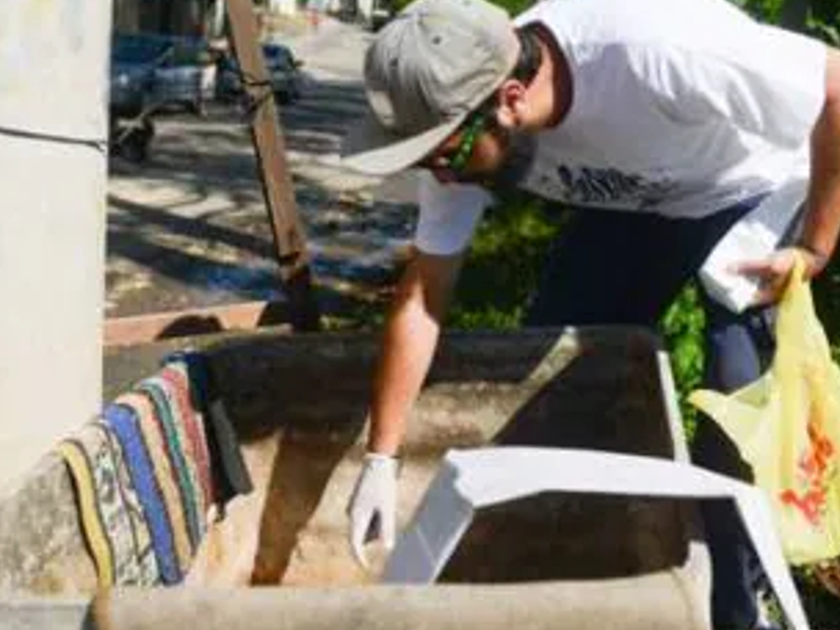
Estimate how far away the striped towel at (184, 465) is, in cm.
225.6
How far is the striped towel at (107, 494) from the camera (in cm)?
193.8
